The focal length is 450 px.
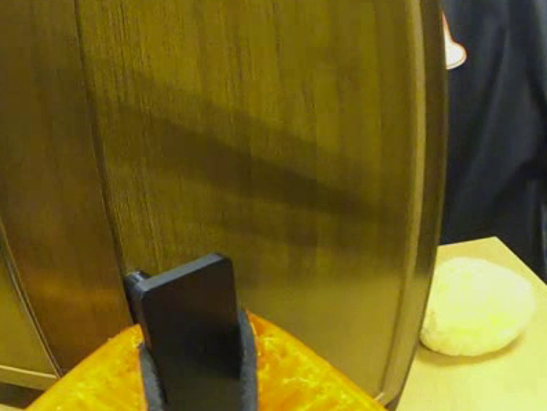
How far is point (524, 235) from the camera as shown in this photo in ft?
3.321

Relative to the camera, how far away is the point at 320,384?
0.330 feet

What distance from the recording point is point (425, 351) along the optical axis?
579 mm

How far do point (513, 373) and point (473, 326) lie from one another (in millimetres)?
108

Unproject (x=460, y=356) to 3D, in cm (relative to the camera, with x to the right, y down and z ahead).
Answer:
(26.7, 24.8, 55.5)

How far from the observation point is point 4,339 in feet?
1.276

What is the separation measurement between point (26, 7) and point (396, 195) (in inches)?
10.02

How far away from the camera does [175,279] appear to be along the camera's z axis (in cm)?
11.0

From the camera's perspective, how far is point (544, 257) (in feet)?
3.056

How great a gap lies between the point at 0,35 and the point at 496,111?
3.740 feet

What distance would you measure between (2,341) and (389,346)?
389 mm

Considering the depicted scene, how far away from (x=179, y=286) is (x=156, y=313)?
10 mm

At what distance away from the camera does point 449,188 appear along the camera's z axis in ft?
3.471

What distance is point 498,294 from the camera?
20.70 inches

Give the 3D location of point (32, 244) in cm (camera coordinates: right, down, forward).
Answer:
(-7.5, 1.7, 12.5)

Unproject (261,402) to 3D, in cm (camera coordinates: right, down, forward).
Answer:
(-0.1, 5.2, 9.3)

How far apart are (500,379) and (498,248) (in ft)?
1.342

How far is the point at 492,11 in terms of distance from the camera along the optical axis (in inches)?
37.10
